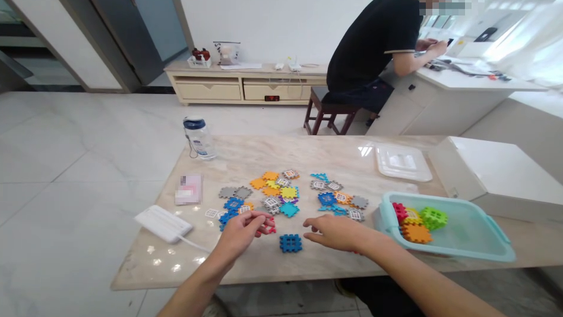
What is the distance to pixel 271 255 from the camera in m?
0.459

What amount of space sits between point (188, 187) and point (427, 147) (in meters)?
1.022

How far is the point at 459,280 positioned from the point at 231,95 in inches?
86.02

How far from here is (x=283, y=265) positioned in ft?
1.435

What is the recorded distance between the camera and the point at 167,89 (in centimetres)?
203.4

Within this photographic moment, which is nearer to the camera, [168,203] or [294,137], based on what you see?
[168,203]

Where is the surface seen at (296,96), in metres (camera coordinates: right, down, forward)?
(0.150, -0.815, 1.924)

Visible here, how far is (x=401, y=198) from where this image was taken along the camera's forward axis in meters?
0.518

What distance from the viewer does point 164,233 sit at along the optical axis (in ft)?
1.508

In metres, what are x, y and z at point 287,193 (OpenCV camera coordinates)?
(0.019, 0.151, 0.610)

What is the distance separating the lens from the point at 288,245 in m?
0.467

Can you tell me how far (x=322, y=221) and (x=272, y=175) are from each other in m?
0.333

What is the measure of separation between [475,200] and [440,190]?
12.4cm

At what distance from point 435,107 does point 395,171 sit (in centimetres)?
52.6

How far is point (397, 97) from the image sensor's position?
111.5 cm

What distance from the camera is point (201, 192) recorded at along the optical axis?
0.592m

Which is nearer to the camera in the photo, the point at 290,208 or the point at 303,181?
the point at 290,208

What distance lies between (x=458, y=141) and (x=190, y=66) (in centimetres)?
191.9

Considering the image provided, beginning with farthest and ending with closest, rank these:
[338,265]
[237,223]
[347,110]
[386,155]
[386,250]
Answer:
[347,110]
[386,155]
[338,265]
[237,223]
[386,250]

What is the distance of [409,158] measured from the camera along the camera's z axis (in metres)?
0.791

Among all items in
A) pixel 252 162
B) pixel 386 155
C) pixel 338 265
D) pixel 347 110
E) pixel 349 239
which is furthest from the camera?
pixel 347 110

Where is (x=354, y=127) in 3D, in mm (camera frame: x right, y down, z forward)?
(703, -391, 1839)

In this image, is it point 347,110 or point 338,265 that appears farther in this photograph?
point 347,110
